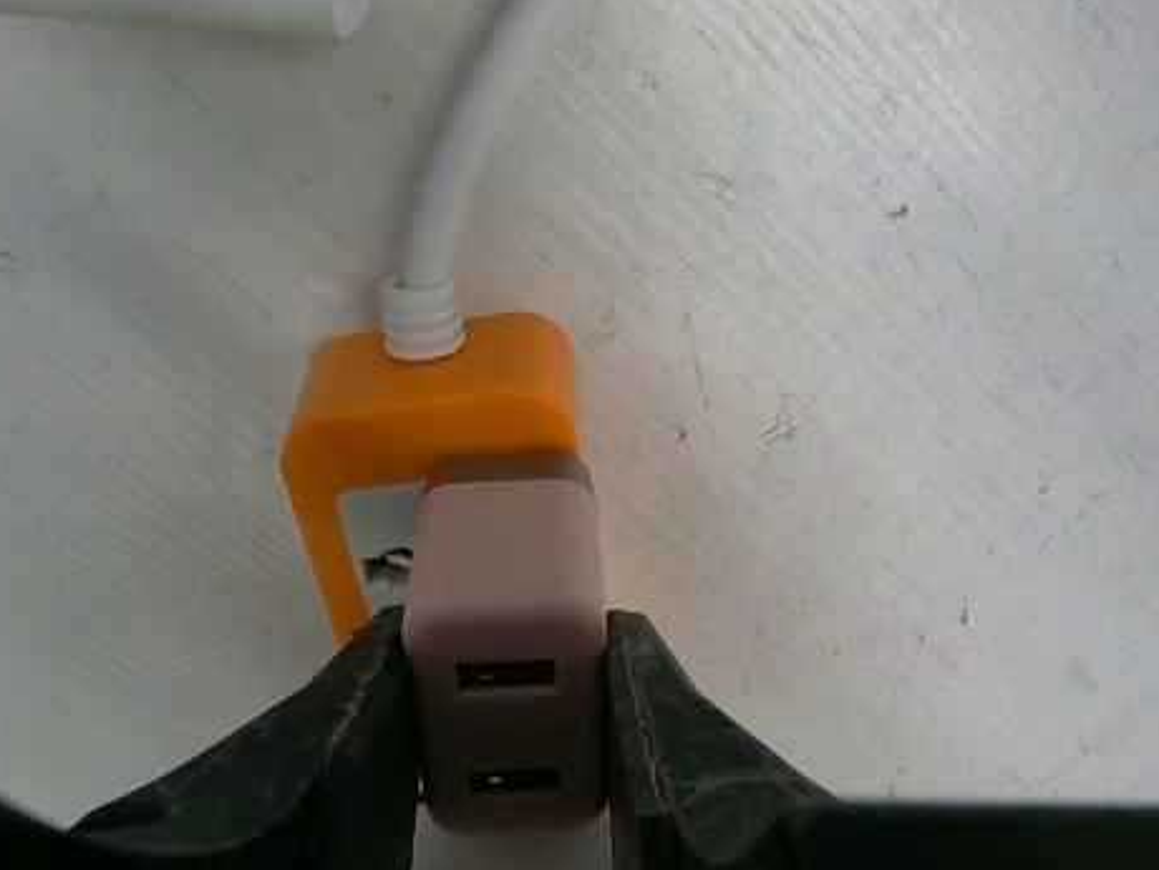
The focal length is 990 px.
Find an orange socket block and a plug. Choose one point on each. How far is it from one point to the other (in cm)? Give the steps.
Orange socket block: at (381, 419), depth ≈ 15.1 cm
Plug: at (505, 626), depth ≈ 12.3 cm
Difference in the image plane ≈ 3.5 cm
Depth difference = 15.1 − 12.3 = 2.8 cm
Distance = √(difference in the image plane² + depth difference²) = √(3.5² + 2.8²) = 4.5 cm
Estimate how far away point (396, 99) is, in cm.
15.8
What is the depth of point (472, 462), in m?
0.152
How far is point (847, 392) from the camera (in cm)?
18.8
